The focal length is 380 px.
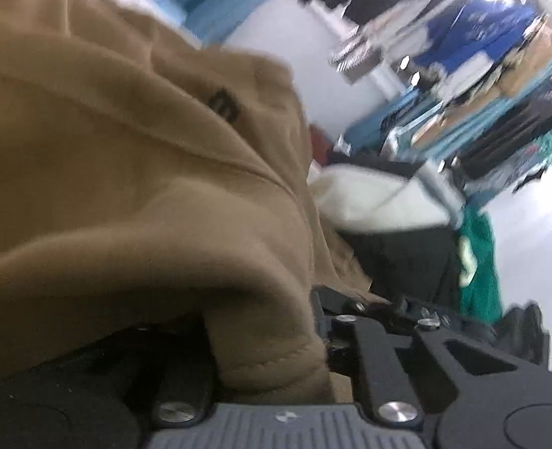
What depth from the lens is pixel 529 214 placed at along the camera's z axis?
2.099 m

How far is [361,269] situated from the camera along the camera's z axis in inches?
25.27

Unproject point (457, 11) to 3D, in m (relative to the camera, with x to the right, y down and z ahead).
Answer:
(0.909, -1.076, 1.526)

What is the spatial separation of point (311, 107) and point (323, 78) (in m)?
0.225

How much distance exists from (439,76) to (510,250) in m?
1.351

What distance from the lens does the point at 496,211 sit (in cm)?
229.9

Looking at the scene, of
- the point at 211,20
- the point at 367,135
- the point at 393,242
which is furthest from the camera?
the point at 367,135

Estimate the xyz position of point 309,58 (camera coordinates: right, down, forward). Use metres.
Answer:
(0.208, -1.080, 2.280)

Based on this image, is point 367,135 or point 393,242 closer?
point 393,242

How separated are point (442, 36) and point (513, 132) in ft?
2.280

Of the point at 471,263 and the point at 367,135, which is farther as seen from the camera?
the point at 367,135

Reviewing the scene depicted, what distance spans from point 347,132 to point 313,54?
2.087ft

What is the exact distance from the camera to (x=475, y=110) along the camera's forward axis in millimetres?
1575

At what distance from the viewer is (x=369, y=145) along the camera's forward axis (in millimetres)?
2465

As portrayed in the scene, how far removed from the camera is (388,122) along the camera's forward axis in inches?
73.58

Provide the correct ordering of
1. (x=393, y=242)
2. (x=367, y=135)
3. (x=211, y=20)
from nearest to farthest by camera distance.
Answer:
1. (x=393, y=242)
2. (x=211, y=20)
3. (x=367, y=135)

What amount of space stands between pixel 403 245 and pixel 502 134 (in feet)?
5.507

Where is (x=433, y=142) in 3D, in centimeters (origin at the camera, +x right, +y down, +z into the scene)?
(76.4, -39.9, 169.0)

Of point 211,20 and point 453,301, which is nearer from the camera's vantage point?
point 453,301

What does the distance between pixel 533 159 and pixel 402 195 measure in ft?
5.573

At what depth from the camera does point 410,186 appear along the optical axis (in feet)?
2.255

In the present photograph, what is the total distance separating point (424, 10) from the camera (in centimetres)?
158.1

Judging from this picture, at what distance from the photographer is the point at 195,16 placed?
1365 millimetres
